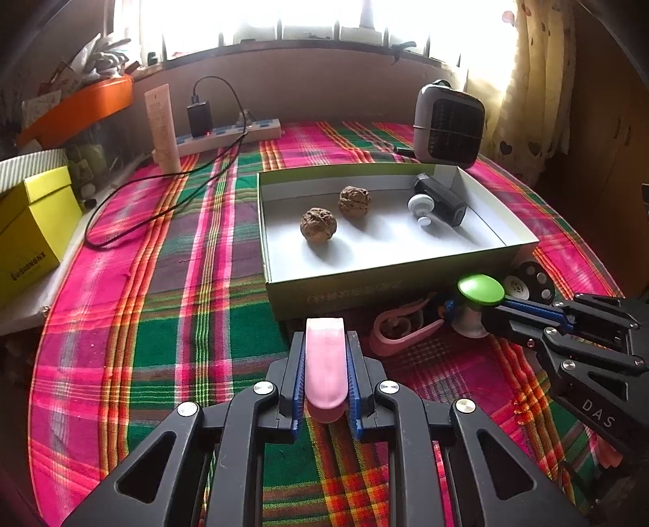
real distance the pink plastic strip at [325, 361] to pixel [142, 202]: 31.8 cm
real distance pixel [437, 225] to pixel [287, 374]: 20.6 cm
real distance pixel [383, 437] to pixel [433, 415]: 1.7 cm
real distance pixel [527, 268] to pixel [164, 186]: 43.7 cm
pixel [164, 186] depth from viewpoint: 28.3 cm
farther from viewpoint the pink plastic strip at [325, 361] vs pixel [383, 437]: The pink plastic strip at [325, 361]
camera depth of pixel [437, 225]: 22.5 cm
